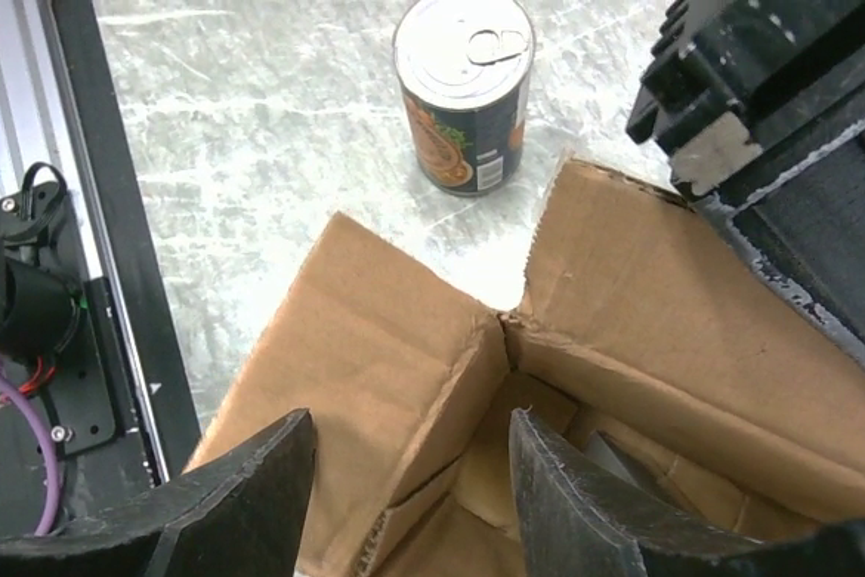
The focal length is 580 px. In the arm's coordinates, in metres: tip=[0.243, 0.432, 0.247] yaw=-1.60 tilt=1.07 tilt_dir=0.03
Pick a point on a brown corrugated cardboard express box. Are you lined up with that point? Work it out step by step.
Brown corrugated cardboard express box: at (643, 339)
Going straight down, the gripper lands at: (410, 424)
Offset right in the image ≈ 0.060 m
Offset up in the image ≈ 0.022 m
Image right, in the arm's axes = (cos(yaw), sin(yaw)) = (cos(-1.60), sin(-1.60)) = (-0.029, -1.000)
Image up, in the arm's axes = (-sin(yaw), cos(yaw)) = (1.000, -0.029)
Move = offset right * image right + offset up * image up = 0.060 * (-0.029, -1.000) + 0.022 * (1.000, -0.029) = (0.020, -0.061) m
Goal = tip + move = (0.243, 0.432) + (0.020, -0.061) = (0.263, 0.371) m
Length of the move = sqrt(0.020^2 + (-0.061)^2) = 0.064 m
Lined up (within 0.02 m)? 0.064 >= 0.02, so no
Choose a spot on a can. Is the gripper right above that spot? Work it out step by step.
Can: at (463, 52)
Going straight down, the gripper lands at: (410, 424)
Offset right in the image ≈ 0.009 m
Offset up in the image ≈ 0.200 m
Image right, in the arm's axes = (cos(yaw), sin(yaw)) = (cos(-1.60), sin(-1.60)) = (-0.029, -1.000)
Image up, in the arm's axes = (-sin(yaw), cos(yaw)) = (1.000, -0.029)
Move = offset right * image right + offset up * image up = 0.009 * (-0.029, -1.000) + 0.200 * (1.000, -0.029) = (0.200, -0.015) m
Goal = tip + move = (0.243, 0.432) + (0.200, -0.015) = (0.443, 0.417) m
Length of the move = sqrt(0.200^2 + (-0.015)^2) = 0.201 m
Lined up (within 0.02 m)? 0.201 >= 0.02, so no
